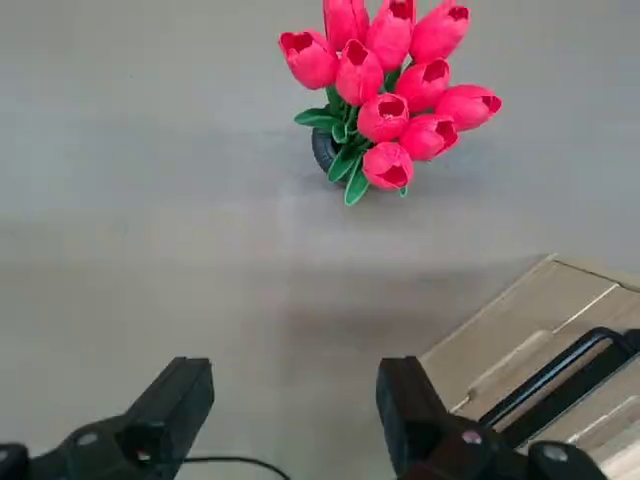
Looking at the tulip located at column 312, row 60, how wide is it? Give it in mm.
Answer: 30 mm.
